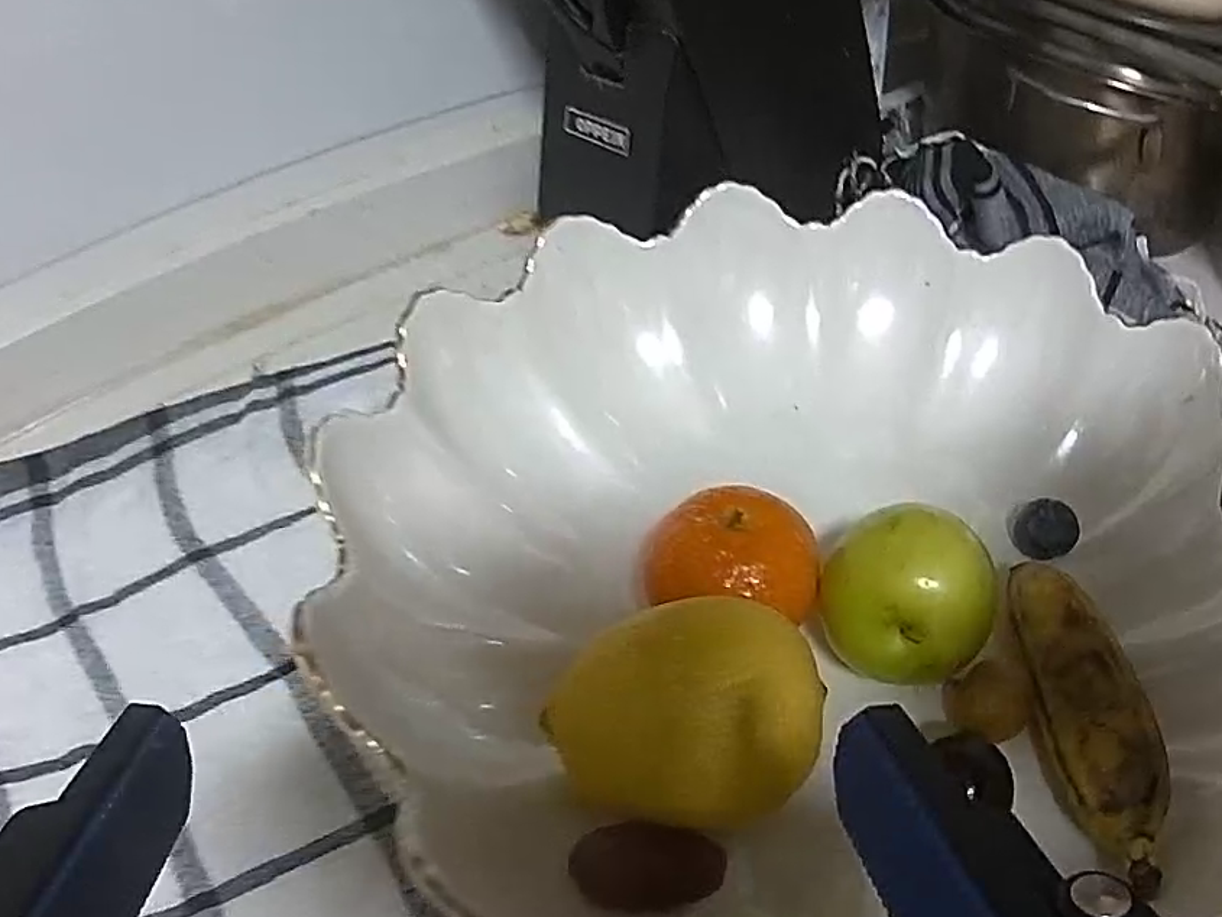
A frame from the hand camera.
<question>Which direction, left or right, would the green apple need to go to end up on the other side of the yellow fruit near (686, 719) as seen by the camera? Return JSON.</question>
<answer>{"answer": "left"}</answer>
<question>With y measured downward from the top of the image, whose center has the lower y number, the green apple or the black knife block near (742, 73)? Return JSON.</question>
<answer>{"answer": "the black knife block"}</answer>
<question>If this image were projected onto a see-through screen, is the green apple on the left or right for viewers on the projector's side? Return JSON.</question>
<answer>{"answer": "right"}</answer>
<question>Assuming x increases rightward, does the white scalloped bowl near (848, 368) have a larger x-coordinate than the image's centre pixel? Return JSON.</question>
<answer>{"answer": "yes"}</answer>
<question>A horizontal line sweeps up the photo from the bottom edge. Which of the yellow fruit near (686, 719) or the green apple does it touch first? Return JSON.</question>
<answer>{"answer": "the yellow fruit"}</answer>
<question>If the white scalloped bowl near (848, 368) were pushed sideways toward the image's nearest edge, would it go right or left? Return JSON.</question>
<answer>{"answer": "right"}</answer>
